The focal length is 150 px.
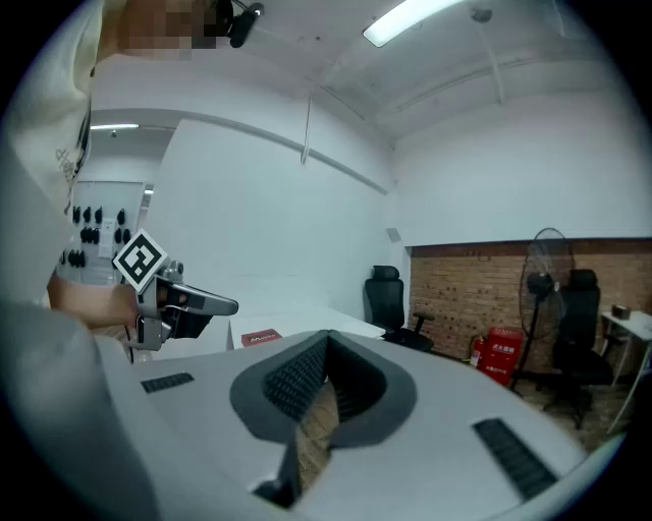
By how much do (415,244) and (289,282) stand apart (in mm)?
1512

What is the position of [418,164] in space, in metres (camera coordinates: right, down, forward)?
(1.174, -1.237, 1.647)

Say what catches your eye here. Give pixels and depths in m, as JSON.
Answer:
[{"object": "red notebook", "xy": [262, 337], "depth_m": 0.609}]

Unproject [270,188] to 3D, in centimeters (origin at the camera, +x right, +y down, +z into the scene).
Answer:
(-41.6, -51.7, 103.1)

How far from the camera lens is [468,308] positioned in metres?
1.287

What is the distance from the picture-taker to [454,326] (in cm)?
137.4

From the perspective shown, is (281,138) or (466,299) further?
(466,299)

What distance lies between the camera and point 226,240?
2.856 feet

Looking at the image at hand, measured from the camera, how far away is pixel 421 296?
1.761 meters

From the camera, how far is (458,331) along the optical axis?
132.6 centimetres

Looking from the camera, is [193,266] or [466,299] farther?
[466,299]

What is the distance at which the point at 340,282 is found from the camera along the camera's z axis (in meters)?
1.409

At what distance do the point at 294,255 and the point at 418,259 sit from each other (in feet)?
5.164

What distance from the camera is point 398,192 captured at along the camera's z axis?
6.207ft

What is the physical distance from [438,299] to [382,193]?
1.484m

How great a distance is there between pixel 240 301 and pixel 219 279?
19.9 centimetres

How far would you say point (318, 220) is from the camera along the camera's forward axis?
1.270 m

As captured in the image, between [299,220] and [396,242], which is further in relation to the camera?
[396,242]
